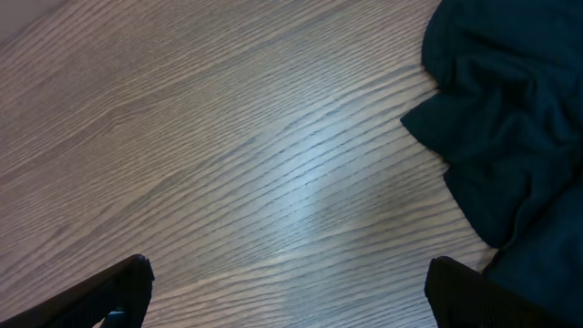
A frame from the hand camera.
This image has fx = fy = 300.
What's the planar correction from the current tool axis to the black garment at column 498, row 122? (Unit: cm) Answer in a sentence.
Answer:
Shift 17.3 centimeters right and 0.1 centimeters up.
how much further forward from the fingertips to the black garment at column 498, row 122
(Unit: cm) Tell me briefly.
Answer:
16.5 centimeters from the fingertips.
